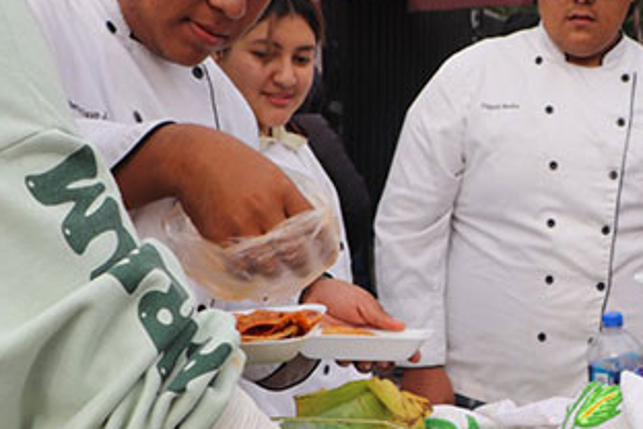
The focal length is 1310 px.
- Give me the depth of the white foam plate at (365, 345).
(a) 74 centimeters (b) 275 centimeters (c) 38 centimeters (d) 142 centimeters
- d
